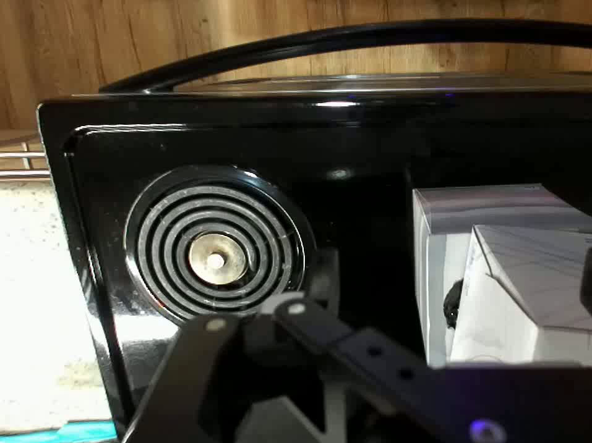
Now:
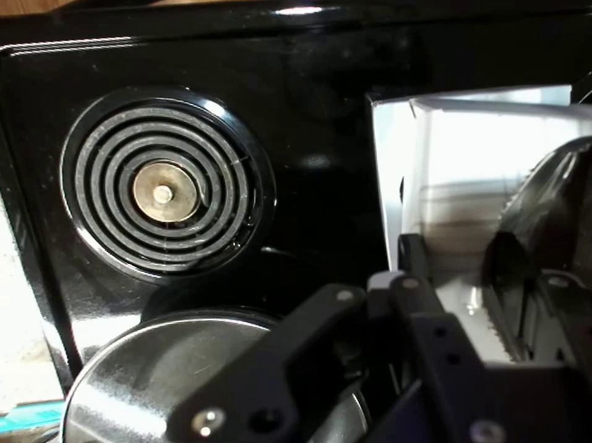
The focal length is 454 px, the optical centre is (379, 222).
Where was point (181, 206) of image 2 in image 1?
[231, 271]
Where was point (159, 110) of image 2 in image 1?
[217, 189]
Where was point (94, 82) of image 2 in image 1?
[161, 160]
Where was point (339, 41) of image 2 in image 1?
[386, 135]
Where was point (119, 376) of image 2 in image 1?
hidden
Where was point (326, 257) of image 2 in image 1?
[359, 321]
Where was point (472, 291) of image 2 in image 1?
out of view
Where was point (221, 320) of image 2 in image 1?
hidden
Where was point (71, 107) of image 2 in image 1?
[138, 180]
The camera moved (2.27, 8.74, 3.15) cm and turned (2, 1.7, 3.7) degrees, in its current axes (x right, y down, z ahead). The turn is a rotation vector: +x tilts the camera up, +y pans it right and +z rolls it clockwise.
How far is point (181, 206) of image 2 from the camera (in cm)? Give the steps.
Same point in image 1: (231, 271)
Lens distortion: small
With the camera's turn undone = (231, 271) rotated by (-2, -1.7, -3.7) degrees = (219, 298)
Disparity in y = 298 - 206 = 92 px
Pixels from centre = 298 - 222 = 76 px
Depth = (focal length * move down - pixels from centre * move ahead) / disparity = (454 * 8.74 - 76 * 3.15) / 92 = (3967.96 - 239.4) / 92 = 3728.56 / 92 = 40.5 cm
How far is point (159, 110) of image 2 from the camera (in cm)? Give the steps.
Same point in image 1: (217, 189)
Lens distortion: small
With the camera's turn undone = (217, 189) rotated by (-2, -1.7, -3.7) degrees = (201, 216)
Disparity in y = 216 - 110 = 106 px
Pixels from centre = 216 - 222 = -6 px
Depth = (focal length * move down - pixels from centre * move ahead) / disparity = (454 * 8.74 - (-6) * 3.15) / 106 = (3967.96 - (-18.9)) / 106 = 3986.86 / 106 = 37.6 cm
